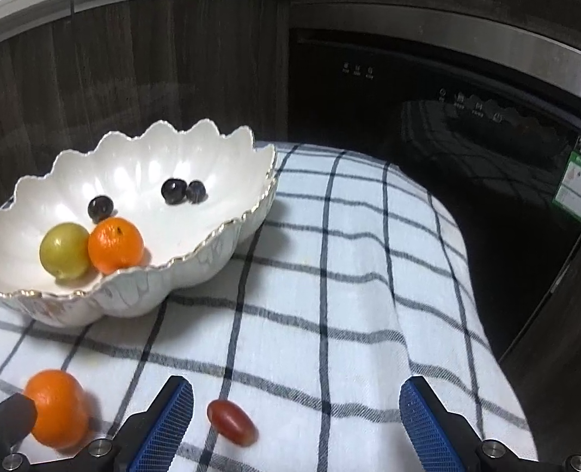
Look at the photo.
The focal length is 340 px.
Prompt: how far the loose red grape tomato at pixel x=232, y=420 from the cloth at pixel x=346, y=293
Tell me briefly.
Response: About 12.3 cm apart.

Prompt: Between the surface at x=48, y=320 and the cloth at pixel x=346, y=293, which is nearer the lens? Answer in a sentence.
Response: The surface at x=48, y=320 sits closer.

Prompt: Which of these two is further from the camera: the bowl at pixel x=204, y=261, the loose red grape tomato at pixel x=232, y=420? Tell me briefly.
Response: Farther: the bowl

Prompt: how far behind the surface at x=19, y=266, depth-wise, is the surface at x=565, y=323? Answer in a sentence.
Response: The surface at x=565, y=323 sits 6.8 cm further back.

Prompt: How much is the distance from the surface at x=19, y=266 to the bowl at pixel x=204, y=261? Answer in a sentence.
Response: My estimate is 20.2 cm.

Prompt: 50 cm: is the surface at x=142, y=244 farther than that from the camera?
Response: No

